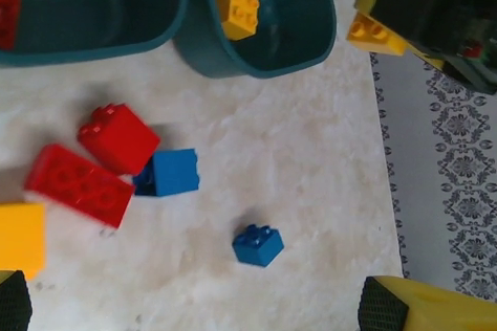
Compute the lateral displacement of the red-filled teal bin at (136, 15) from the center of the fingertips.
left: 4.2 cm
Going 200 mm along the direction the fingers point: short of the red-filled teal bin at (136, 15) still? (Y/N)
Y
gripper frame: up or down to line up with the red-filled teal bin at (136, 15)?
up
